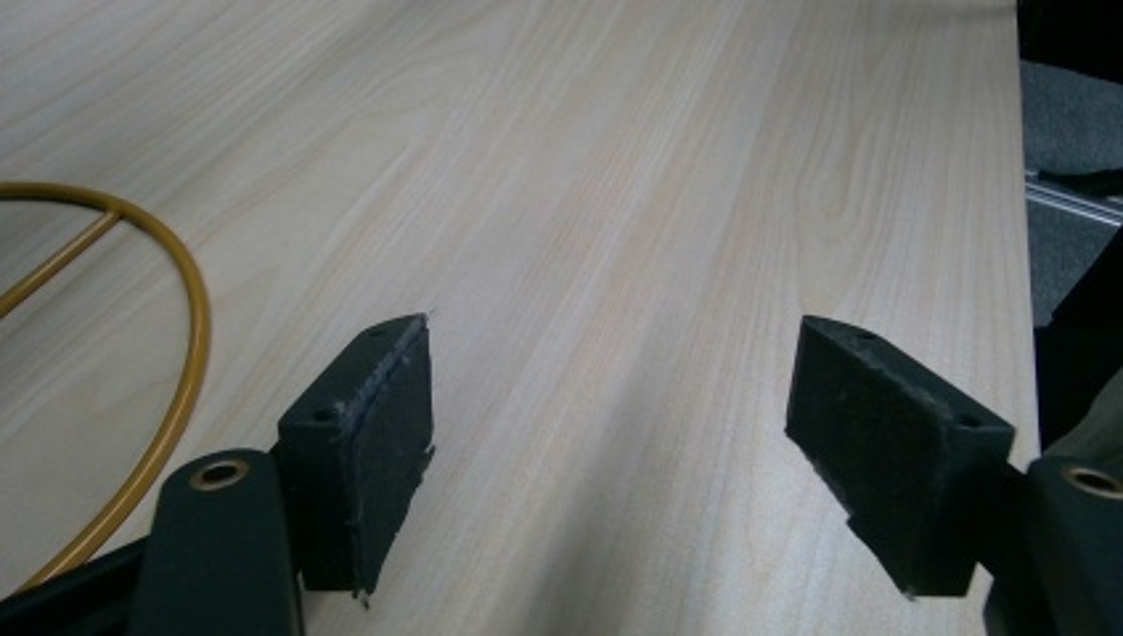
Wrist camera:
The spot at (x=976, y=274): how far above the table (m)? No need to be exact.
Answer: Its height is 0.00m.
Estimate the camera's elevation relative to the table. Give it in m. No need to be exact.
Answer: The camera is at 0.15m.
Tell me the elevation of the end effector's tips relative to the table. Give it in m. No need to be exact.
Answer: The drop is 0.05m.
